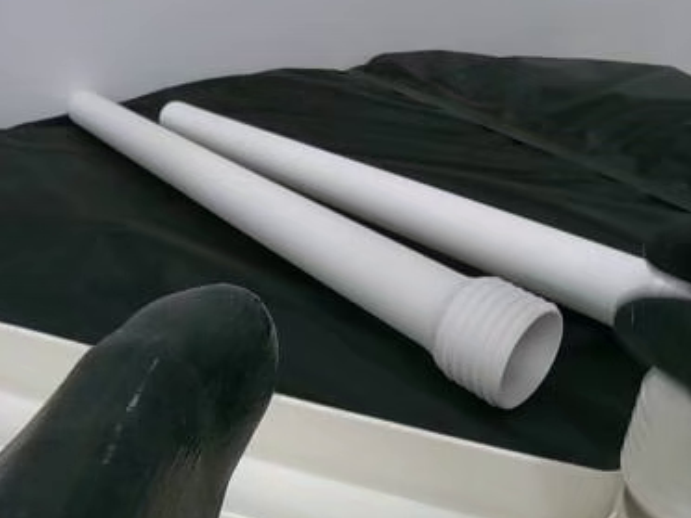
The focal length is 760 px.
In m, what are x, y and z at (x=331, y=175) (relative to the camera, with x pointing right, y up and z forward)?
(-0.008, 0.056, 0.519)

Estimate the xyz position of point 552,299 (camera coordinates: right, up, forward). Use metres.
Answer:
(0.111, -0.022, 0.396)

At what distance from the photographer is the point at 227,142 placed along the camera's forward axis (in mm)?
570

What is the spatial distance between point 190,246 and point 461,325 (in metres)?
0.22

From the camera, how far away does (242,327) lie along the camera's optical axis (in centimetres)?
9.3

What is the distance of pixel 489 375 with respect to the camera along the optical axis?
1.088ft

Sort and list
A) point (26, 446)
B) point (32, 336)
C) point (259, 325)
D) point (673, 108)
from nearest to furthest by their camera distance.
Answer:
point (26, 446), point (259, 325), point (32, 336), point (673, 108)

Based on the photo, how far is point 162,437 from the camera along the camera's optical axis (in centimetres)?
7.0

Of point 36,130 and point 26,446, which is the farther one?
point 36,130

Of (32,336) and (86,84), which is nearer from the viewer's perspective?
(32,336)

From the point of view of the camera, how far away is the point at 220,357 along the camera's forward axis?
3.34 inches

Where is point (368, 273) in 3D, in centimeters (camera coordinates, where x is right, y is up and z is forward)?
(1.3, -0.8, 39.5)

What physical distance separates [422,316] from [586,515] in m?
0.13

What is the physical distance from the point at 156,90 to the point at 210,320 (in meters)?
0.60

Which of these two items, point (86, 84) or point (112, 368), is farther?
point (86, 84)

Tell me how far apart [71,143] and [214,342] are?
1.804 ft

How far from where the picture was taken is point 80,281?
0.45m

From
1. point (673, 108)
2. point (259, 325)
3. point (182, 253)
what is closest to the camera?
point (259, 325)

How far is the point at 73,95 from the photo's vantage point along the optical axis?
606mm

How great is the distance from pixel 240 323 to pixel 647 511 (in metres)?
0.20

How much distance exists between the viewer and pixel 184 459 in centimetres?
7.2

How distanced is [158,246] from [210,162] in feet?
0.22

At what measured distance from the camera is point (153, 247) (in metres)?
0.48
